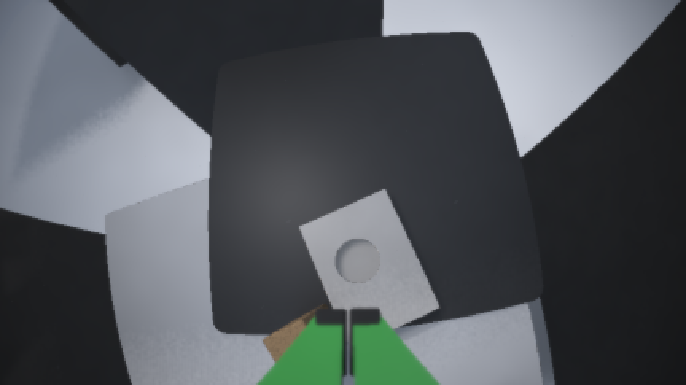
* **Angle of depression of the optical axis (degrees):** 75°
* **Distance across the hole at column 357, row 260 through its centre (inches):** 1.8 in
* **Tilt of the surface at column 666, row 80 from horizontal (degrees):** 90°
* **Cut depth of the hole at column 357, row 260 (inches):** 0.5 in
